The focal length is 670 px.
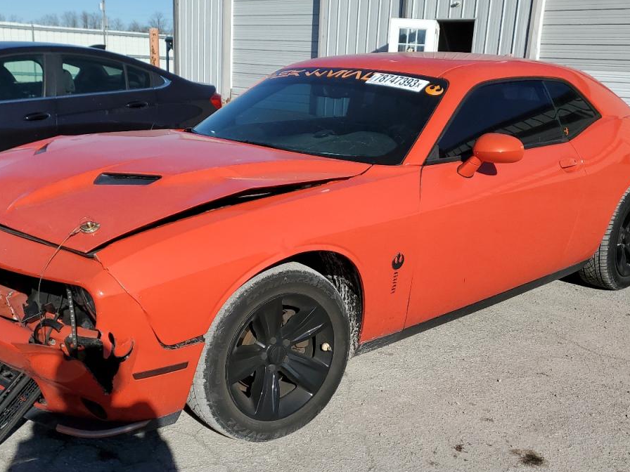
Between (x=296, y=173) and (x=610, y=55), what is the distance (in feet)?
31.8

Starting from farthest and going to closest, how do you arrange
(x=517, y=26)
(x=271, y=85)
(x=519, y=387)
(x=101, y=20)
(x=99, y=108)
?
(x=101, y=20), (x=517, y=26), (x=99, y=108), (x=271, y=85), (x=519, y=387)

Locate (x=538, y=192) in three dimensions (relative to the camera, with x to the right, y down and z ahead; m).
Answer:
(1.19, -0.23, 3.56)

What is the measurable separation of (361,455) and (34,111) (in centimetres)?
442

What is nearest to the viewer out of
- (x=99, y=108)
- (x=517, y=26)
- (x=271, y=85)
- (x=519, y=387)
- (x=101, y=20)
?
(x=519, y=387)

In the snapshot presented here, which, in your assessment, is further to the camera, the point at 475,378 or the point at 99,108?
the point at 99,108

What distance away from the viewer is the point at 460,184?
3.19m

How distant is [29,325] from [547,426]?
2215mm

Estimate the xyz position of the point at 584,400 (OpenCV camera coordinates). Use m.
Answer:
(1.31, 0.80, 3.23)

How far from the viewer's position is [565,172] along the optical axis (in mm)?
3743

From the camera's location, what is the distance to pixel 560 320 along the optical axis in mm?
4228

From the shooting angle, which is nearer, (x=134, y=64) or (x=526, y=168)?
(x=526, y=168)

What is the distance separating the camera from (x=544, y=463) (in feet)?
8.87

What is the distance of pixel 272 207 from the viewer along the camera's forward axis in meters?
2.58

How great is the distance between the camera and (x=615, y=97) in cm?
461

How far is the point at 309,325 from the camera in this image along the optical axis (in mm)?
2735

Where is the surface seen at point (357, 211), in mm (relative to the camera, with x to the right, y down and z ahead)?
(177, -103, 2789)

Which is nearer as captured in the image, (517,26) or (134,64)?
(134,64)

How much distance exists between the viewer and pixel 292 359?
8.99 ft

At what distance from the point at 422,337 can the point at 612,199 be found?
1.51 m

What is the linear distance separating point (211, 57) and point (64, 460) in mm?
15264

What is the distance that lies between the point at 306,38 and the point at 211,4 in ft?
10.8

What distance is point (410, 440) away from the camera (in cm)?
282
